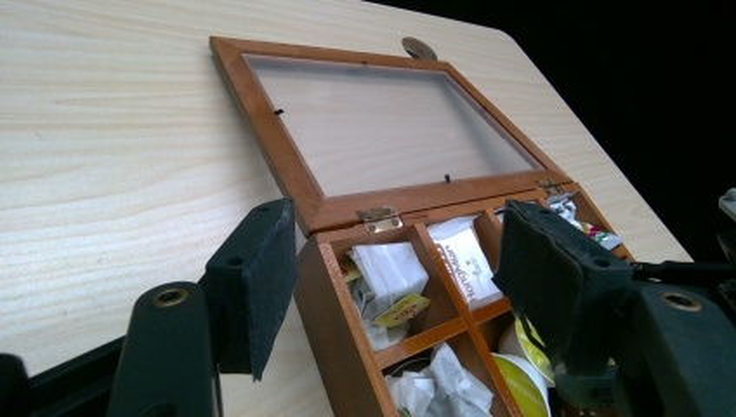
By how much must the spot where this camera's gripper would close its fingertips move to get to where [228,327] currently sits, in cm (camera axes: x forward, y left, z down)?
(-4.1, 3.6, 1.5)

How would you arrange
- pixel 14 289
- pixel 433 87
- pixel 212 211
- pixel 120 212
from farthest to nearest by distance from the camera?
pixel 433 87
pixel 212 211
pixel 120 212
pixel 14 289

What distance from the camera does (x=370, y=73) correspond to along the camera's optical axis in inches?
14.42

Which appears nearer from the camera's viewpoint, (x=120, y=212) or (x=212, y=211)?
(x=120, y=212)

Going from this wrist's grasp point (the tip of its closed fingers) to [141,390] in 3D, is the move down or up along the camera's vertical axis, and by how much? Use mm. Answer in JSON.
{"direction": "down", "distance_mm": 16}

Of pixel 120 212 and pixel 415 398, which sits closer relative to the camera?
pixel 415 398

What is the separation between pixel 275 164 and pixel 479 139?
256mm

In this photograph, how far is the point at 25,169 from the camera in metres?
0.191

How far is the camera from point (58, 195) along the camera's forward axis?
0.628ft

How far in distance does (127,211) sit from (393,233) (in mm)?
145

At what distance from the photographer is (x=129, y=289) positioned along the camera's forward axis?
183mm

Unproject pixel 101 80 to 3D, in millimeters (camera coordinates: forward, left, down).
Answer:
(238, 170, -82)

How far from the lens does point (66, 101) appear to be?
0.722 ft

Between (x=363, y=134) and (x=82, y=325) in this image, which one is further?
(x=363, y=134)

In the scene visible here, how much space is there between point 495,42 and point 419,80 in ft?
0.811

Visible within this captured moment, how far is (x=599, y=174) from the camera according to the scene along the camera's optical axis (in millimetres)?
482

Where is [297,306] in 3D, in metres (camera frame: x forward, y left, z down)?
(0.214, 0.040, 0.056)

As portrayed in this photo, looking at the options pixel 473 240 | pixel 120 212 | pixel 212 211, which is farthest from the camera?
pixel 473 240

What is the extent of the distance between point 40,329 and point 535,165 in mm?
350

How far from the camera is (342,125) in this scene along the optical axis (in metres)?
0.314

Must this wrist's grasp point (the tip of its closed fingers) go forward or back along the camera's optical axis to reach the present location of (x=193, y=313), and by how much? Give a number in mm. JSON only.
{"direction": "back", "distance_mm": 50}

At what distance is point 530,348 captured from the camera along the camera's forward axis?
215mm

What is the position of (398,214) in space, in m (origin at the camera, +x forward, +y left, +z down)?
(0.216, -0.017, 0.003)

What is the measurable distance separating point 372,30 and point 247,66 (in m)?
0.205

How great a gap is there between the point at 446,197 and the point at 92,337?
0.201 meters

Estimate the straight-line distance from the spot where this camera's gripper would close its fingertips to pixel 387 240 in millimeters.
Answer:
98

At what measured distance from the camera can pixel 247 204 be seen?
0.776 ft
